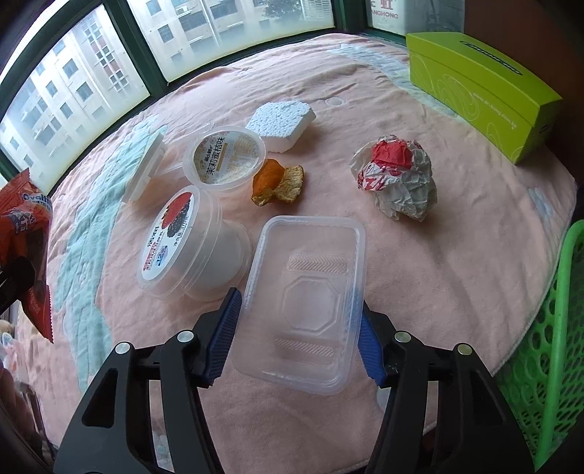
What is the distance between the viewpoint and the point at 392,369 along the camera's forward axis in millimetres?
60

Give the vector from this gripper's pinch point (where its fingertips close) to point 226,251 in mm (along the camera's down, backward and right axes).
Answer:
(-26, -19, -47)

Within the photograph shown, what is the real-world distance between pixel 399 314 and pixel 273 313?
0.076 meters

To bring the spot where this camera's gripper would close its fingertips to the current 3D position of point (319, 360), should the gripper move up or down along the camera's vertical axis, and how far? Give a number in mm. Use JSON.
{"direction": "down", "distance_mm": 24}

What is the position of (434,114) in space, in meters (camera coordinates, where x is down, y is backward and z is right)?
(-0.148, -0.206, 0.171)

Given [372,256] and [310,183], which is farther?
[310,183]

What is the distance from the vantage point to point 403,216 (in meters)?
0.150

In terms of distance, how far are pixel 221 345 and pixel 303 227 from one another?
0.257 ft

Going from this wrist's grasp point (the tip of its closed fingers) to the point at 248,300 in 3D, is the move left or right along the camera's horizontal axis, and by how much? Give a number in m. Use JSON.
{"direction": "left", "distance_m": 0.026}

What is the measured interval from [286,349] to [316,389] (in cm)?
2.6

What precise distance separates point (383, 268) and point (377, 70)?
349mm

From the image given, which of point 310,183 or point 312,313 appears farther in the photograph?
point 310,183

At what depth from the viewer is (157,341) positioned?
13.9 cm

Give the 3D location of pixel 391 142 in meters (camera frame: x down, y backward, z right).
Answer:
(-0.059, -0.125, 0.062)

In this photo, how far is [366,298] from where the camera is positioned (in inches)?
5.09

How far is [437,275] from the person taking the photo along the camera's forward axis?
124 millimetres

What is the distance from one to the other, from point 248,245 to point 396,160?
11.8 cm

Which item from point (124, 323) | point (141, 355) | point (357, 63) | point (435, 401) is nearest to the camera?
point (141, 355)

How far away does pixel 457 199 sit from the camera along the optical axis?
146mm

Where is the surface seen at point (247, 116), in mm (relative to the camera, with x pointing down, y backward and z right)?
(-159, -265, -62)

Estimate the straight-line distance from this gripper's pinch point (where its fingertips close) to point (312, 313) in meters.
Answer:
0.022

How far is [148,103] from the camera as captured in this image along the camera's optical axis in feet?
1.445

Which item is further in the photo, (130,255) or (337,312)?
(130,255)

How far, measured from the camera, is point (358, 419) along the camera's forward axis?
9.3 centimetres

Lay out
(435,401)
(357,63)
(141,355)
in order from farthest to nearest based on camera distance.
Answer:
(357,63) → (435,401) → (141,355)

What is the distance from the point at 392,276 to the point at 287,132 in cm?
14.8

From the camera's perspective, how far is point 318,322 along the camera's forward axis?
0.350 feet
